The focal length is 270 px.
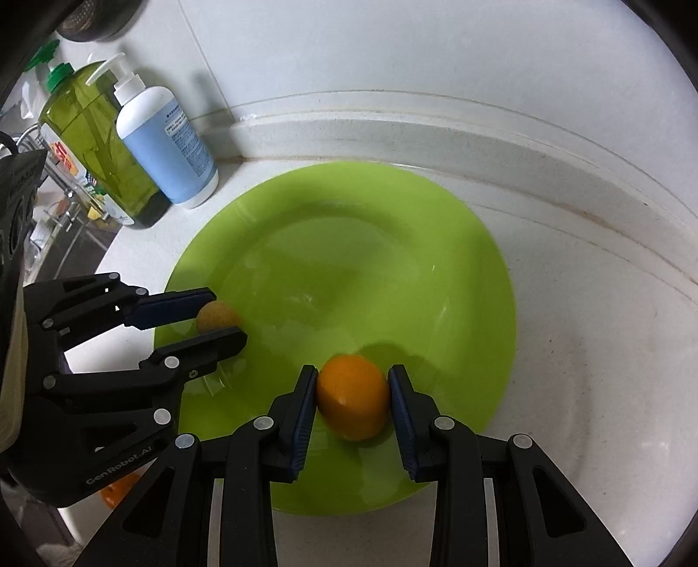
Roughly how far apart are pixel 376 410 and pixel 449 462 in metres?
0.044

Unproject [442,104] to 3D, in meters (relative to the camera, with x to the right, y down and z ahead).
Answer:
(0.065, -0.141, 0.149)

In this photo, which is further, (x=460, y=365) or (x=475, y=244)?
(x=475, y=244)

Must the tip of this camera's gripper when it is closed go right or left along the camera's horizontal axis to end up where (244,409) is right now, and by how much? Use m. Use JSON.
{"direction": "left", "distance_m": 0.061}

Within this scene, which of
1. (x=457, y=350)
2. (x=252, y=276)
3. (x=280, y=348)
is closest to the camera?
(x=457, y=350)

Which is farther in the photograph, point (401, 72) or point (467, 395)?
point (401, 72)

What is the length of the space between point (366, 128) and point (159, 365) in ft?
0.682

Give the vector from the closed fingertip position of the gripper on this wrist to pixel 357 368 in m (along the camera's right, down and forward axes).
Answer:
(0.001, -0.009, -0.023)

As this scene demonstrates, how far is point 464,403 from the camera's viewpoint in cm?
10.7

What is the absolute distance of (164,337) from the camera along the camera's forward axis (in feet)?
0.483

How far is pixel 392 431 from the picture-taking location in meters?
0.111

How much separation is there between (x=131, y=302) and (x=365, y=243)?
5.72 inches

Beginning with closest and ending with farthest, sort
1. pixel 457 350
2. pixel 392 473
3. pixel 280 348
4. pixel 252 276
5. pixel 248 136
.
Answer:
pixel 392 473 < pixel 457 350 < pixel 280 348 < pixel 252 276 < pixel 248 136

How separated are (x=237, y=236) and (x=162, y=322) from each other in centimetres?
8.2

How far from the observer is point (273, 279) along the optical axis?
0.546 ft

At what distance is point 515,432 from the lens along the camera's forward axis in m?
0.110

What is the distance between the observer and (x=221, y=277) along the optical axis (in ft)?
0.561

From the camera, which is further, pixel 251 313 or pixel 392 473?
pixel 251 313

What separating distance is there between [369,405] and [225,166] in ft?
0.953

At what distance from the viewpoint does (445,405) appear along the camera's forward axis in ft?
0.361

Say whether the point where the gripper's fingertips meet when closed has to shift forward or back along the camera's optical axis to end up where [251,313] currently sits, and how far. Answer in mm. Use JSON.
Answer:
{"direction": "forward", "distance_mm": 30}

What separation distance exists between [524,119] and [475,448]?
0.202 m

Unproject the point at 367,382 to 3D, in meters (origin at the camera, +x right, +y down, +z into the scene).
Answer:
(0.006, 0.032, 0.102)

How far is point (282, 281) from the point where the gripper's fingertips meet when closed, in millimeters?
75

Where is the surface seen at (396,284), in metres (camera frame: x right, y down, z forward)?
(0.025, -0.009, 0.150)

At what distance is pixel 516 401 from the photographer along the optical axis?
0.383 feet

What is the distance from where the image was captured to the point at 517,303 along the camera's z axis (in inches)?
5.48
